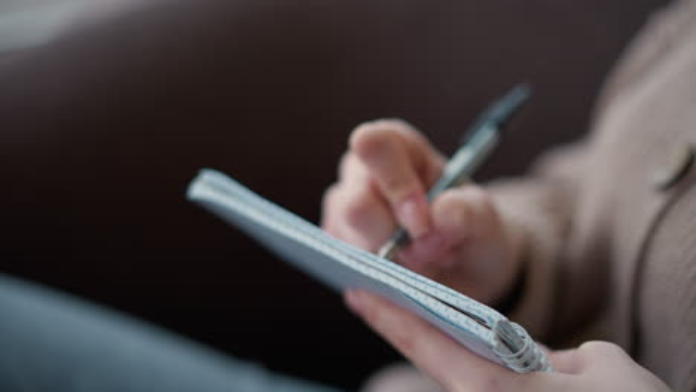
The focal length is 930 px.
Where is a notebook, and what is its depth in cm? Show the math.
Location: (366, 273)
Edges: (191, 184), (548, 366)
Span in pixels = sqrt((548 - 191)**2 + (366 - 184)**2) = 401 px
Actual span ~ 17.0 cm
Depth = focal length * actual span / span in pixels = 930 * 17.0 / 401 = 39.4 cm
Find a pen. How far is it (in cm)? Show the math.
Location: (469, 153)
Edges: (384, 257), (525, 83)
Span in pixels = sqrt((525 - 384)**2 + (257 - 83)**2) = 224 px
Actual span ~ 12.8 cm
Depth = focal length * actual span / span in pixels = 930 * 12.8 / 224 = 53.1 cm
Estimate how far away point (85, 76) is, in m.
0.700
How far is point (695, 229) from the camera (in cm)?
43.8
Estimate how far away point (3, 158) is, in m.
0.683
